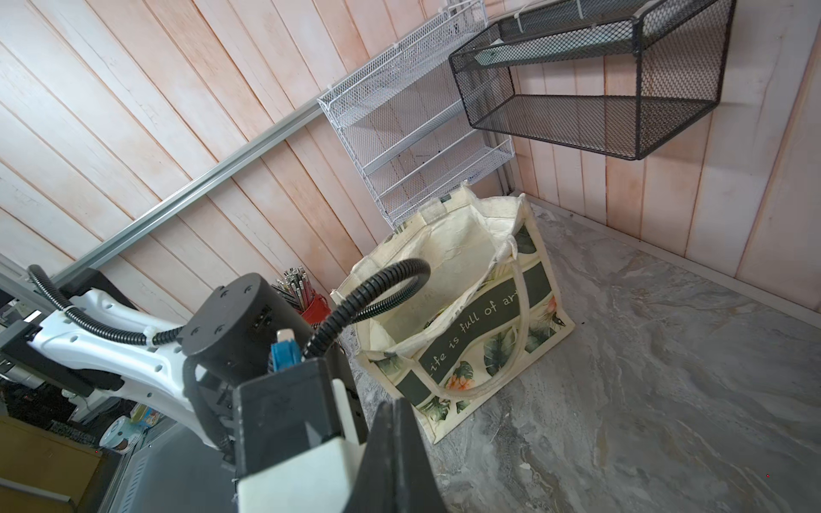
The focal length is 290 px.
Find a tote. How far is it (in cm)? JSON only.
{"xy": [443, 349], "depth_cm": 41.7}
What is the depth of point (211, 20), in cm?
51.5
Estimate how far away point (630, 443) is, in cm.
34.5
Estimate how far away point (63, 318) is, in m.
0.28
